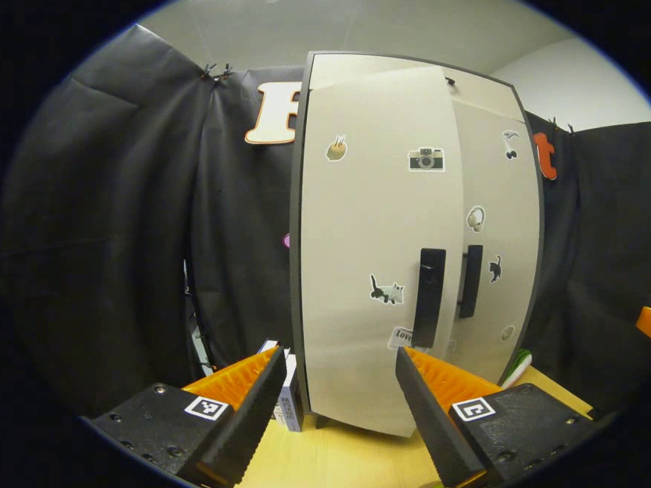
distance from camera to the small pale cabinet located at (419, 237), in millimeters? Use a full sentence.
The small pale cabinet located at (419, 237) has a depth from the camera of 288 mm.
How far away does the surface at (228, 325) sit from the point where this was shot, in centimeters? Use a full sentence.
From the lens, the surface at (228, 325) is about 75.3 cm away.
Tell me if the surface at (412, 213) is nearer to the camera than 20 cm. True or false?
false
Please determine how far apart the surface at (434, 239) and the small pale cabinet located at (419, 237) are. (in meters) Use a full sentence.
The estimated distance from the small pale cabinet located at (419, 237) to the surface at (434, 239) is 0.021 m.
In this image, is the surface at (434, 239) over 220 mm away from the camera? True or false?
true
